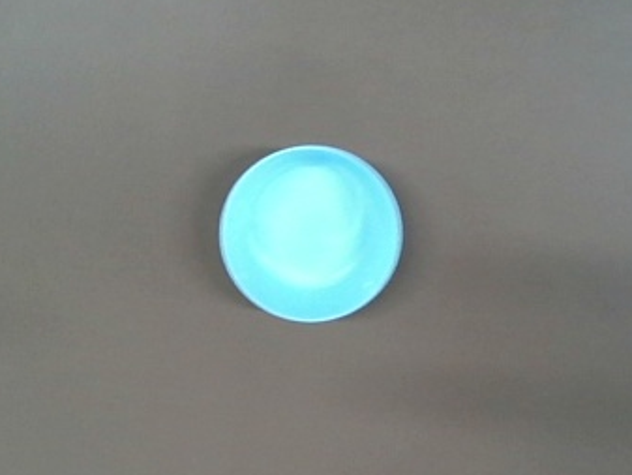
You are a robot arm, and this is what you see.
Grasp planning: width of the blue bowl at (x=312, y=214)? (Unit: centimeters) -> 12.3
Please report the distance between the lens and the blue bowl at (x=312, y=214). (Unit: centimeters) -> 52.4
